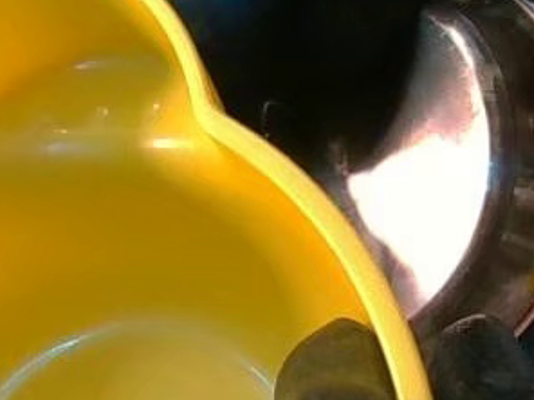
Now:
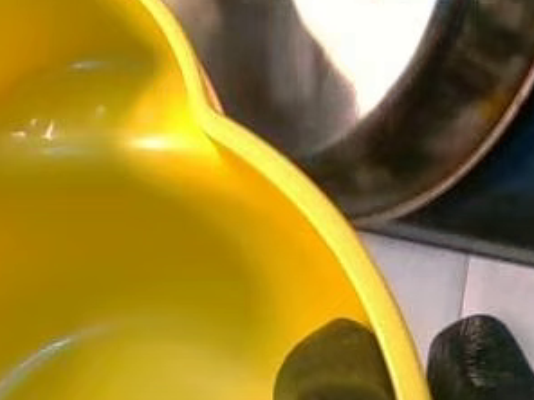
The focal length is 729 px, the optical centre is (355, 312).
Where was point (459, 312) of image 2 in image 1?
out of view
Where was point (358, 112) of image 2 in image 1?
[423, 298]
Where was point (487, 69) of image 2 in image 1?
[529, 248]
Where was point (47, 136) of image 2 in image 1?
moved
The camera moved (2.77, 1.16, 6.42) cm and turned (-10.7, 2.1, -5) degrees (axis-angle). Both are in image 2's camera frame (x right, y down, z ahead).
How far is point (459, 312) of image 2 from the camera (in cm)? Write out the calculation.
Match in image 1: out of view, so can't triangulate
Depth by eye ≈ 44.7 cm
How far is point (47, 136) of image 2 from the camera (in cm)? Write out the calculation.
Match in image 1: it moved, so can't triangulate
Depth by eye ≈ 13.1 cm
